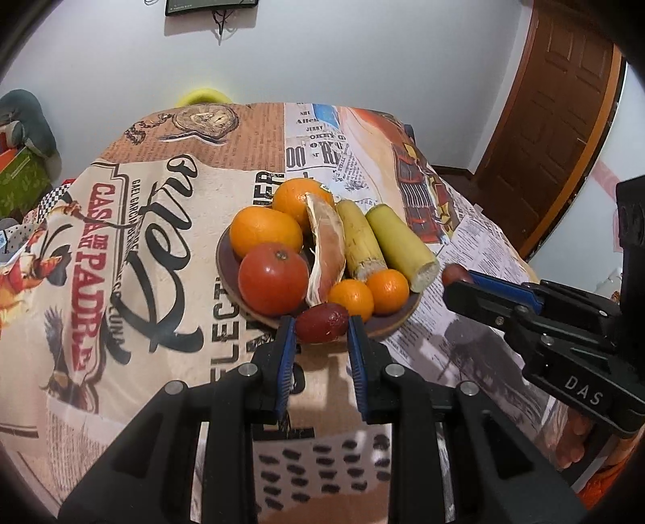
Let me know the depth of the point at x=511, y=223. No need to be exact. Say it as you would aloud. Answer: One hundred sixty centimetres
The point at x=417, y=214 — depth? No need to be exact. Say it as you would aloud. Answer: Thirty-three centimetres
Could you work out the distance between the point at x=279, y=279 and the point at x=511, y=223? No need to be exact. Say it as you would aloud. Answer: Two hundred sixteen centimetres
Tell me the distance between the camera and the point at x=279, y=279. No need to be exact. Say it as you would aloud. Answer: Fifteen centimetres
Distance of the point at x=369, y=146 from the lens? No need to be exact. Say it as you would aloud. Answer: Forty centimetres
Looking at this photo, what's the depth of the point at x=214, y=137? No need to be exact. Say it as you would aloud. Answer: Thirty-five centimetres
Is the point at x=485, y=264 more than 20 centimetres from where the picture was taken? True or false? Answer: True
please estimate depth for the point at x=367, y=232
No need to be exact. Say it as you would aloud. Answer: Twenty-three centimetres
